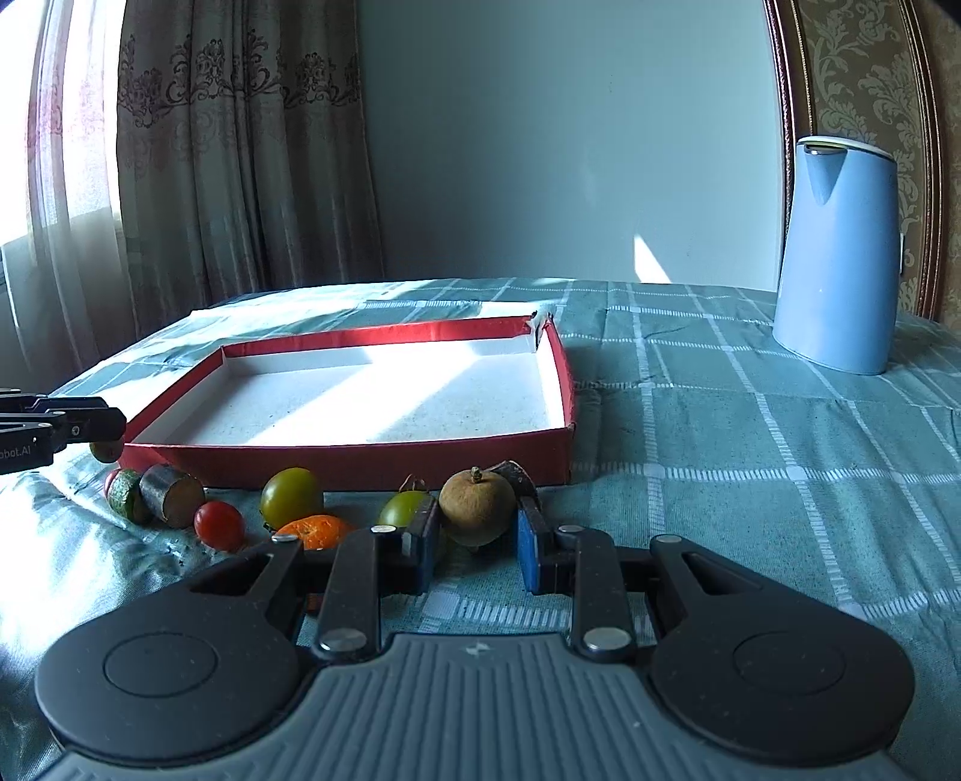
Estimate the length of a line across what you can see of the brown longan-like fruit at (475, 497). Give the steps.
Real span ≈ 2.5 cm
Edge pixels: (466, 470), (491, 542)
Apparent span = √((491 − 466)² + (542 − 470)²) = 76 px
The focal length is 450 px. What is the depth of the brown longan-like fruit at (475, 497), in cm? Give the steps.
Depth = focal length × real span / apparent span = 450 × 2.5 / 76 = 14.8 cm
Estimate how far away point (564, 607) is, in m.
0.16
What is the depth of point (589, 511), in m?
0.21
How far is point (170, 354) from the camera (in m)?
0.51
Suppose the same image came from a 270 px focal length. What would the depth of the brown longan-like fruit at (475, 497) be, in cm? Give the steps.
Depth = focal length × real span / apparent span = 270 × 2.5 / 76 = 8.9 cm
